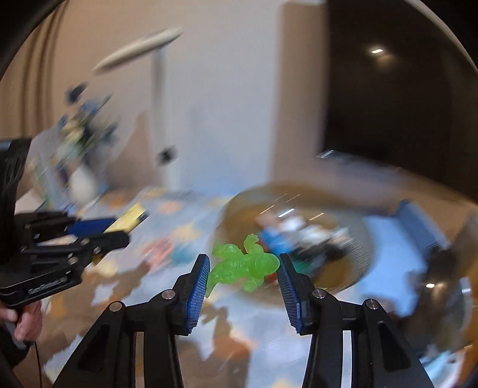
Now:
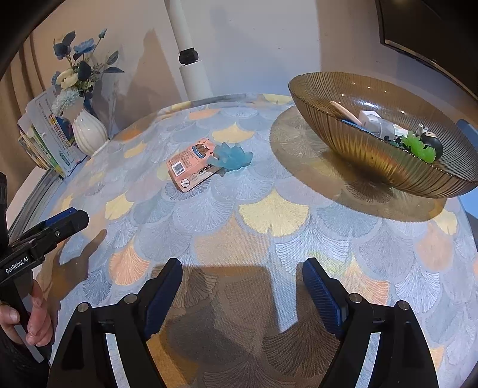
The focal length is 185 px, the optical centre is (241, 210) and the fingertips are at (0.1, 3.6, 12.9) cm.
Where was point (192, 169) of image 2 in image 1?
[158, 260]
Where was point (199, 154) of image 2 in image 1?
[163, 250]
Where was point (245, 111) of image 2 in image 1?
[202, 211]
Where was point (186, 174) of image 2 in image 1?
[154, 262]
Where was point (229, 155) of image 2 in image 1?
[181, 255]
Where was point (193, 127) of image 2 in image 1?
[162, 219]
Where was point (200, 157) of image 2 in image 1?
[163, 252]
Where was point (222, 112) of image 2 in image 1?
[185, 209]
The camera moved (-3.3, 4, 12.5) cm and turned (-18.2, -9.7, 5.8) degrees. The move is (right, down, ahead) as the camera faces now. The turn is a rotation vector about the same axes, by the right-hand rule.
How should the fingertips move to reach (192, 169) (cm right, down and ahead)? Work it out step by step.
Match in image 1: (158, 260)
Lens distortion: too large to triangulate
Depth by eye ~ 18.0 cm
Right of the camera ~ -4.9 cm
Down from the camera ~ -4.2 cm
From the fingertips = (right, down, depth) - fingertips = (-4.9, -4.2, 18.0) - (0.1, 3.6, 12.9) = (-5.0, -7.8, 5.1) cm
Between the fingers? no
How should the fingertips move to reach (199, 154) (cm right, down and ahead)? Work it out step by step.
Match in image 1: (163, 250)
Lens distortion: too large to triangulate
Depth by eye ~ 18.7 cm
Right of the camera ~ -4.4 cm
Down from the camera ~ -6.1 cm
From the fingertips = (right, down, depth) - fingertips = (-4.4, -6.1, 18.7) - (0.1, 3.6, 12.9) = (-4.5, -9.7, 5.8) cm
Between the fingers? no
